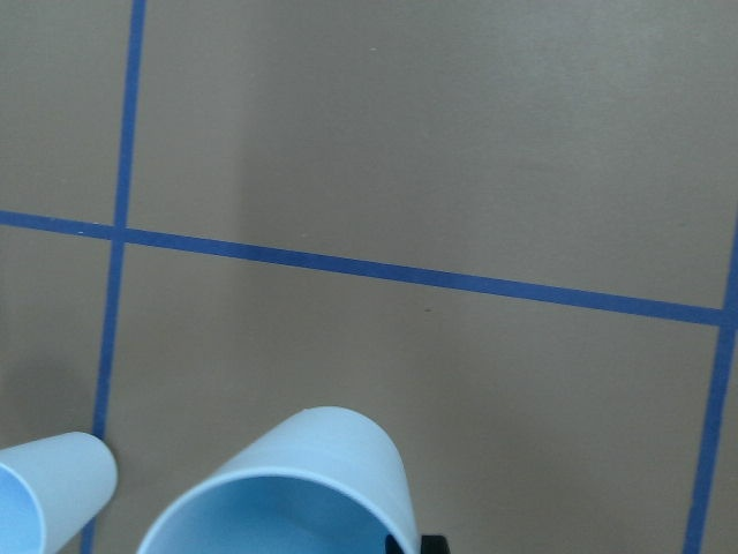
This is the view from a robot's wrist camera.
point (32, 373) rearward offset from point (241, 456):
21.5 cm
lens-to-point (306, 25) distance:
34.8 cm
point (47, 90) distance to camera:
37.5 cm
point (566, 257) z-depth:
32.8 cm
